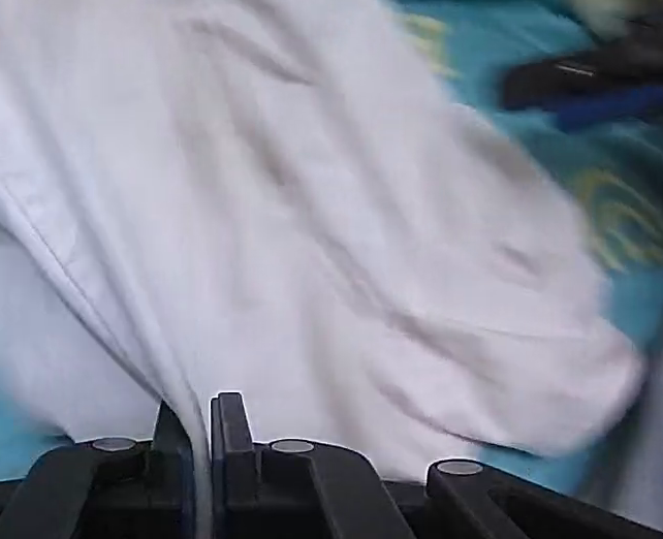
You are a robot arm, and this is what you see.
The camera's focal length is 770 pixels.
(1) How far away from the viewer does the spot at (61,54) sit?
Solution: 0.294 meters
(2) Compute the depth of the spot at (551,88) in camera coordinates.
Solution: 0.282 meters
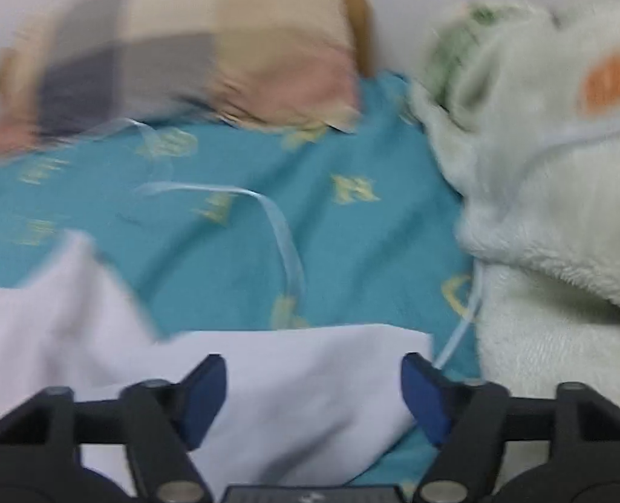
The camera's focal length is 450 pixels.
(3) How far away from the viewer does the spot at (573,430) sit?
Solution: 0.066 meters
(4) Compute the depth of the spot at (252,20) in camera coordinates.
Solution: 0.710 meters
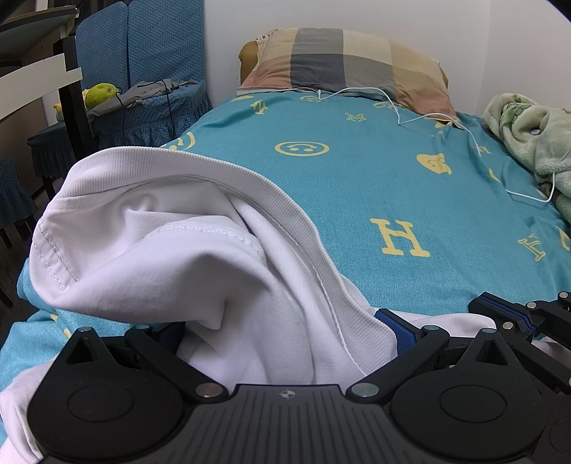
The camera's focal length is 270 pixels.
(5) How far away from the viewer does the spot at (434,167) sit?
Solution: 0.335 meters
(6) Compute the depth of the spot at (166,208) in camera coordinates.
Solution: 0.106 meters
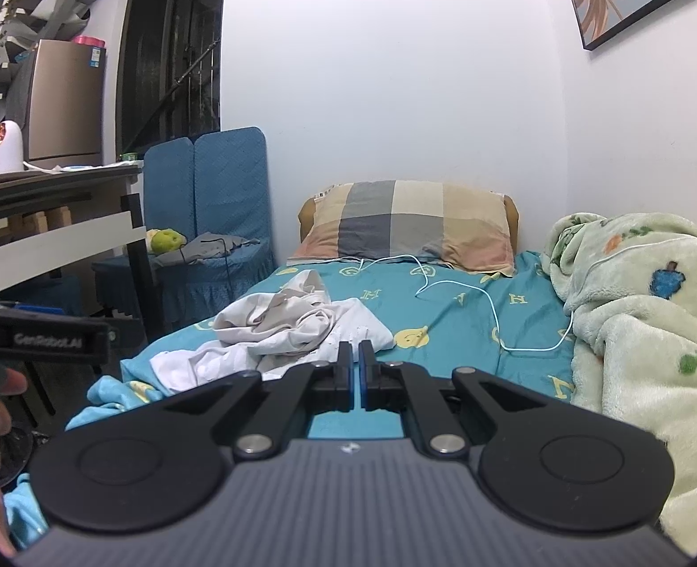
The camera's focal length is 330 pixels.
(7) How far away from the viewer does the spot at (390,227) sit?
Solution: 1.049 meters
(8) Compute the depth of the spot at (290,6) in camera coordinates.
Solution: 1.114 meters
